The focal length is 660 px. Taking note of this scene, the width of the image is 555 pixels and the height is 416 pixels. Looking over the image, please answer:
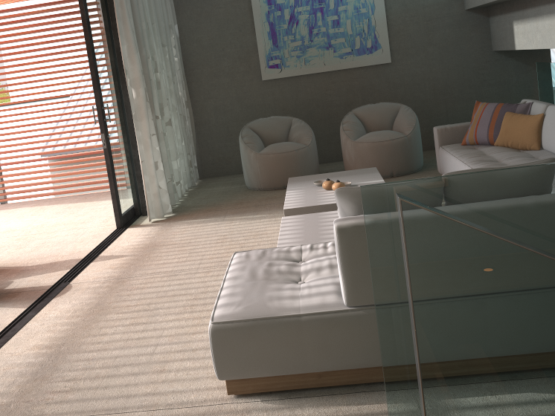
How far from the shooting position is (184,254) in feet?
17.8

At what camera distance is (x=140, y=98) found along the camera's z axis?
657 centimetres

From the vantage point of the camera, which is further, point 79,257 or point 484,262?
point 79,257

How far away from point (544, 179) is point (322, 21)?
665 cm

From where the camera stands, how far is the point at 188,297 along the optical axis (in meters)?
4.40

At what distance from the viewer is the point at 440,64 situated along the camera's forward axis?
8.59 metres

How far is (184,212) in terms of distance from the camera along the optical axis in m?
7.03

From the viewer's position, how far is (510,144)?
5915 mm

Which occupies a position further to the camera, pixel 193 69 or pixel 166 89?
pixel 193 69

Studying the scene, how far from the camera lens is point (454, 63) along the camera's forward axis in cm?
859

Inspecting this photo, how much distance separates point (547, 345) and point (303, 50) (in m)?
6.72

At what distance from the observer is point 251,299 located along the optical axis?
3.07m

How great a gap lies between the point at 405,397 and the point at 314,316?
541mm

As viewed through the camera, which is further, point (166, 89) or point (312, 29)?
point (312, 29)

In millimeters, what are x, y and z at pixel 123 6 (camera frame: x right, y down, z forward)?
(-1544, -2015, 6360)

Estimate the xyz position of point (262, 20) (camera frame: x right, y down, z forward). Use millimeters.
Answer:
(-199, -2491, 8540)

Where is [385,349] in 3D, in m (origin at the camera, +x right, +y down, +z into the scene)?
(0.39, 0.51, 2.46)

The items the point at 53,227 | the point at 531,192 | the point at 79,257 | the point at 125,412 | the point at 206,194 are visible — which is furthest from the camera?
the point at 206,194

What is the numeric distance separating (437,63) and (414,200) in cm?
691

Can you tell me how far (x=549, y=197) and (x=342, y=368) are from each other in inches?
45.6

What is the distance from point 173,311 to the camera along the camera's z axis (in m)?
4.18

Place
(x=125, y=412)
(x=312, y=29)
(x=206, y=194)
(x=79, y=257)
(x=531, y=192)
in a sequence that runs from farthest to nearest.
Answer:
(x=312, y=29) > (x=206, y=194) > (x=79, y=257) > (x=125, y=412) > (x=531, y=192)

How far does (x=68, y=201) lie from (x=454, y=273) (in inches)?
289
